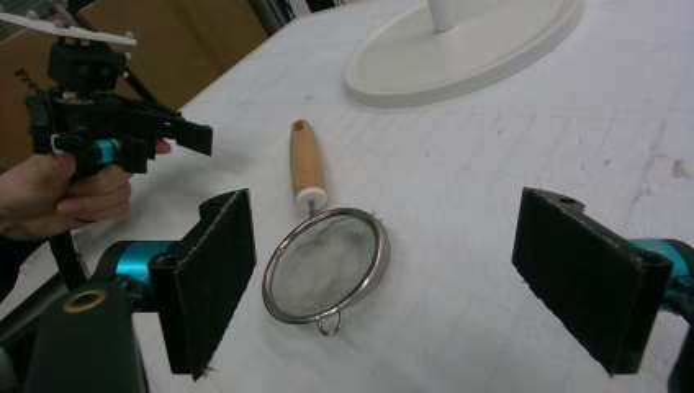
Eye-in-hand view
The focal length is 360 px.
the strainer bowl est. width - 7 cm
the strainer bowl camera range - 20 cm
